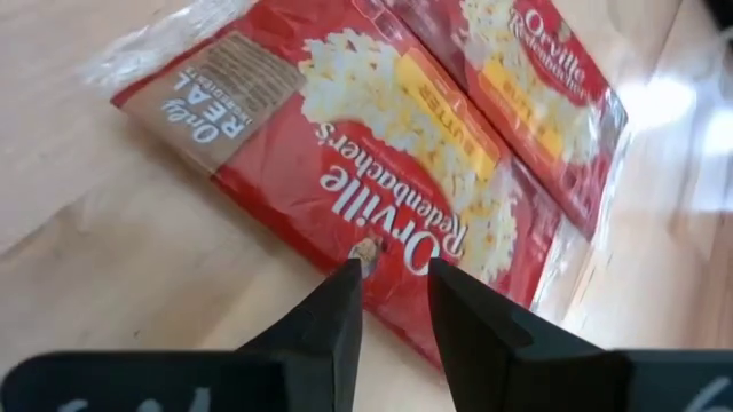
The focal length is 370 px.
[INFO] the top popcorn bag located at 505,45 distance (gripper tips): 137 millimeters.
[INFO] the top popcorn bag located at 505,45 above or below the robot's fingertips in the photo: Above.
